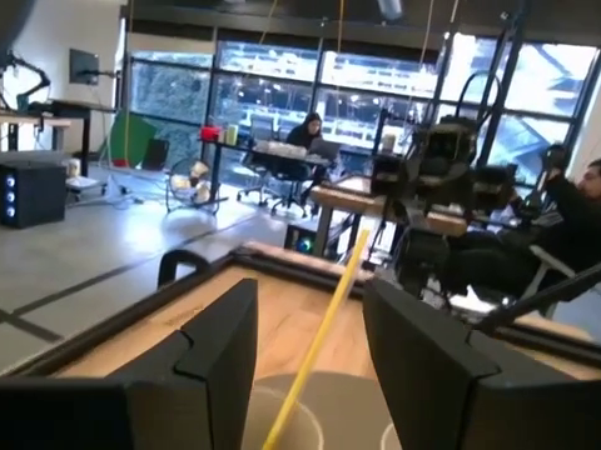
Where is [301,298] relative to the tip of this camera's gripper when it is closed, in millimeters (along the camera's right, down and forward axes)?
(-4, 118, 658)

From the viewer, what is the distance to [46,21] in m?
3.708

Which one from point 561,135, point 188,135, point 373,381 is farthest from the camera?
point 188,135

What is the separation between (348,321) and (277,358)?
19.1 cm

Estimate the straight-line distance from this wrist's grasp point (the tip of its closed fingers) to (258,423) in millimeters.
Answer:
239

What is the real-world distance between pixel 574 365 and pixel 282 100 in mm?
4296

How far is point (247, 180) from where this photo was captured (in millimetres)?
4616

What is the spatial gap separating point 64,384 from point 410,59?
4.671 meters

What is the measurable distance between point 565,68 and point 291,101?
263.1 centimetres

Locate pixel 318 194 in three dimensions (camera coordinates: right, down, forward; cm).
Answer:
(8.9, -15.7, 209.2)

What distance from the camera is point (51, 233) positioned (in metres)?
3.121

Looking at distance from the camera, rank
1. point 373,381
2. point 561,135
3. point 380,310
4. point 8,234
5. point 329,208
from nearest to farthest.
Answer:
1. point 380,310
2. point 373,381
3. point 329,208
4. point 8,234
5. point 561,135

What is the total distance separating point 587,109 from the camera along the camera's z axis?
3.724m

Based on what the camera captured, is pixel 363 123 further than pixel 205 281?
Yes

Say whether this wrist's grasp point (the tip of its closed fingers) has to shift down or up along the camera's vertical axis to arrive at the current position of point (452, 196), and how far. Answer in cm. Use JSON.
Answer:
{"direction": "up", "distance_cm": 6.0}

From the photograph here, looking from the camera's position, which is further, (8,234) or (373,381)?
(8,234)

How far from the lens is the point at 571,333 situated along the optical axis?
0.786 meters

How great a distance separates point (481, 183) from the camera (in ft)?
1.907

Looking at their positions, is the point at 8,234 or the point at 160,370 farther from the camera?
the point at 8,234

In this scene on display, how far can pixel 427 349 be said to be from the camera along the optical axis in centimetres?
7.3

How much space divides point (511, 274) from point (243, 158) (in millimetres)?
3099

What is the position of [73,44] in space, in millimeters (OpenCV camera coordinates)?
(-2326, -1853, 4003)

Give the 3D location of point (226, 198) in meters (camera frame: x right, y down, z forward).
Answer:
(-0.866, -0.311, 4.659)

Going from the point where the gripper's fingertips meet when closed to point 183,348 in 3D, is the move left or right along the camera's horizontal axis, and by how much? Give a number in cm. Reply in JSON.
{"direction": "left", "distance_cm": 2.3}

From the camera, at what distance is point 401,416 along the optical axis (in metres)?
0.084

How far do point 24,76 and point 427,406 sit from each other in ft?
14.389

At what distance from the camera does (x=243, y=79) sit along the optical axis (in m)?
4.712
